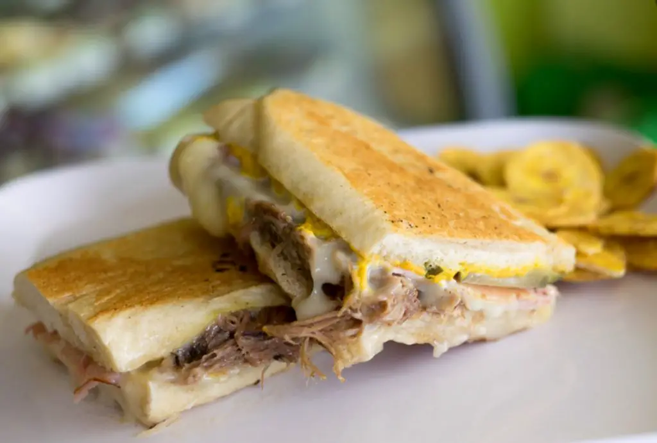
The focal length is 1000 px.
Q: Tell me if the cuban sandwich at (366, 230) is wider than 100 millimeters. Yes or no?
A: no
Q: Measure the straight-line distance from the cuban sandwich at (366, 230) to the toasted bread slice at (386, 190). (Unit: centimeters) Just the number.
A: 2.3
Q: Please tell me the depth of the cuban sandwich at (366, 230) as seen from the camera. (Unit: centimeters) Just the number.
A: 28.5
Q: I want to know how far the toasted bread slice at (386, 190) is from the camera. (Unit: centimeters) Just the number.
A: 30.4
